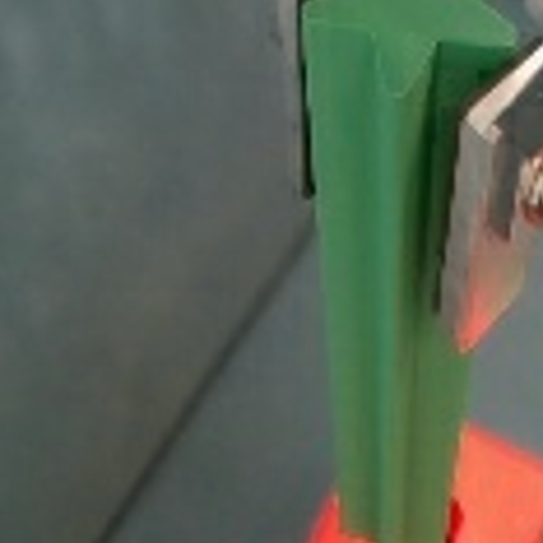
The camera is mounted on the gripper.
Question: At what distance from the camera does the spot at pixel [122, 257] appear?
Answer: 40.9 centimeters

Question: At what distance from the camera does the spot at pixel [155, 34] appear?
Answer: 43.9 centimeters

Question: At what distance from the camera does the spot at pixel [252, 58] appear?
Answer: 47.6 centimeters

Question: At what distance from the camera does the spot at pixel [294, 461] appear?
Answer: 40.3 centimeters

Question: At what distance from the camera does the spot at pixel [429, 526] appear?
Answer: 20.3 centimeters

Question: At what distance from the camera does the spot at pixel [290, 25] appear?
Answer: 13.9 centimeters

